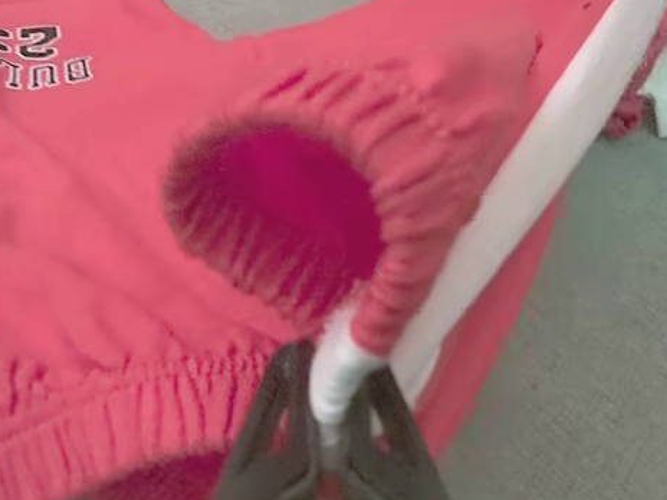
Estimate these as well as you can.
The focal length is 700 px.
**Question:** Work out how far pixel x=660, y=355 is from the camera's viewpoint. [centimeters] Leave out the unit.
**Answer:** 25.5

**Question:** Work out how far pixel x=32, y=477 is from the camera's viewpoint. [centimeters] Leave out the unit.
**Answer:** 12.4

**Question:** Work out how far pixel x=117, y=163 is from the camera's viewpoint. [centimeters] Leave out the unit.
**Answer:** 22.2

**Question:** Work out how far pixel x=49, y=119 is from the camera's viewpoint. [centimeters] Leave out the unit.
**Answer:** 23.9

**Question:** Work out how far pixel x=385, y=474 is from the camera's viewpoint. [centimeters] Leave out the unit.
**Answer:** 7.7

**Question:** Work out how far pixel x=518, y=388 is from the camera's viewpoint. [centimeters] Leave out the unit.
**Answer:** 22.2

